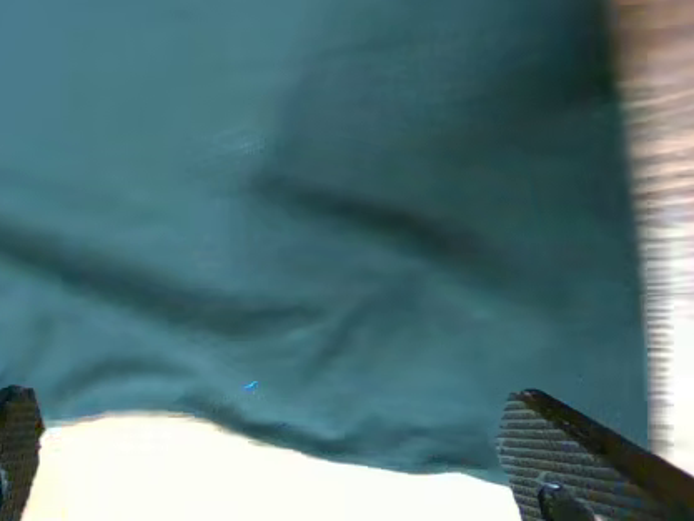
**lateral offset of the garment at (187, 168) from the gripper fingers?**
Left by 2.7 cm

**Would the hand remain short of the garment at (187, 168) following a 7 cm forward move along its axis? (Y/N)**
Y

